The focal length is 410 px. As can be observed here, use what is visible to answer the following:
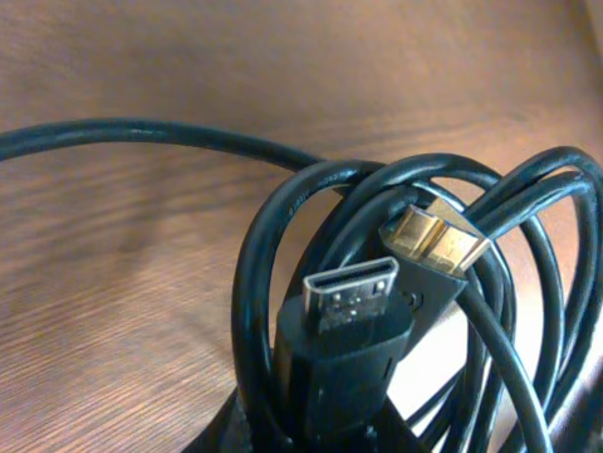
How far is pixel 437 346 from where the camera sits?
0.985 ft

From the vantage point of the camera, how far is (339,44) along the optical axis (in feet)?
0.957

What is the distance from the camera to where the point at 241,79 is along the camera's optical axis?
23.7 centimetres

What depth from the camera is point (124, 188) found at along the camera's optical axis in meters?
0.189

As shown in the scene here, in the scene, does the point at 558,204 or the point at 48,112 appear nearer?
the point at 48,112

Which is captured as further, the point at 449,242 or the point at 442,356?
the point at 442,356

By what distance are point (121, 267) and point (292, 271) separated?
101mm

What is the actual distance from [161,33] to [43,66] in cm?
6.0

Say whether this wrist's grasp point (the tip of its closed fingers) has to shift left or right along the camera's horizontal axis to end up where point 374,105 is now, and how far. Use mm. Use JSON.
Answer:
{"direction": "right", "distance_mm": 52}

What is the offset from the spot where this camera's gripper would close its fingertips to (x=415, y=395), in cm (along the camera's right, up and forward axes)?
(7.6, -8.3, 18.3)

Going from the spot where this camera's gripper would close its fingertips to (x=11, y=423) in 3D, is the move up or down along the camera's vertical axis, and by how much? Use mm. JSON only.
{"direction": "down", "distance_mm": 38}

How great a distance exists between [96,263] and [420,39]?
1.050ft

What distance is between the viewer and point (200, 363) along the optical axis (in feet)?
0.641

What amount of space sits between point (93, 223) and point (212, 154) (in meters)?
0.069

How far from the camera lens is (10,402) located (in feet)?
0.500

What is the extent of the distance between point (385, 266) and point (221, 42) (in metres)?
0.209

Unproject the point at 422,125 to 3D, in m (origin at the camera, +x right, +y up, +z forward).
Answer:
(0.101, 0.084, 0.336)

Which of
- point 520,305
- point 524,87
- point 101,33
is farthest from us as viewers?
point 524,87

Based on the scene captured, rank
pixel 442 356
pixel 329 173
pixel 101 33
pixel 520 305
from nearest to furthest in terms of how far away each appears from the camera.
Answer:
pixel 329 173 < pixel 101 33 < pixel 442 356 < pixel 520 305

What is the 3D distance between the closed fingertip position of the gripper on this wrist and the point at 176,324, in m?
0.115

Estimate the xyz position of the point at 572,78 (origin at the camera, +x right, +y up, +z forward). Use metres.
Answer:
(0.403, 0.220, 0.585)

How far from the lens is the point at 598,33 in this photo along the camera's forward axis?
70.0 cm

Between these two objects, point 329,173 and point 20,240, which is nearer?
point 329,173

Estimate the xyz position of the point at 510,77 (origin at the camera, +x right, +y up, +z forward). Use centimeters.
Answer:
(24.0, 17.1, 45.6)

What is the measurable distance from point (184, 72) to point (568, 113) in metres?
0.558

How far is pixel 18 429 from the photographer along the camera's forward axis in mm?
153

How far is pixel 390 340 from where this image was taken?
0.203 ft
